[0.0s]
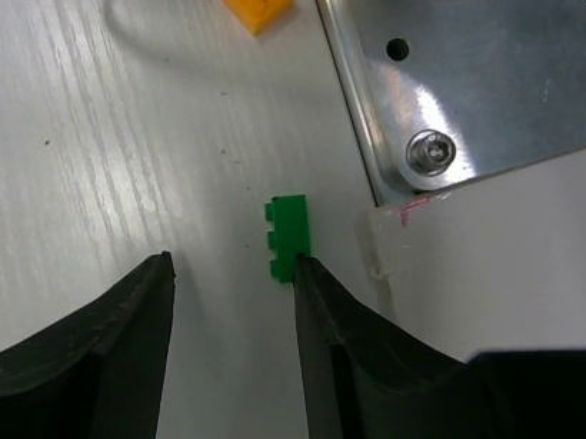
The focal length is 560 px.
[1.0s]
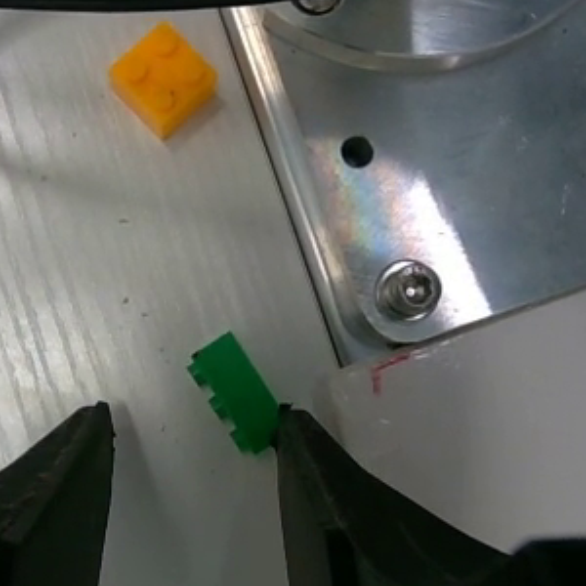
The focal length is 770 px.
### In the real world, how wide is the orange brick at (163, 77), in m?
0.018

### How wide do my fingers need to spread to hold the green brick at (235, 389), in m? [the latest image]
0.012

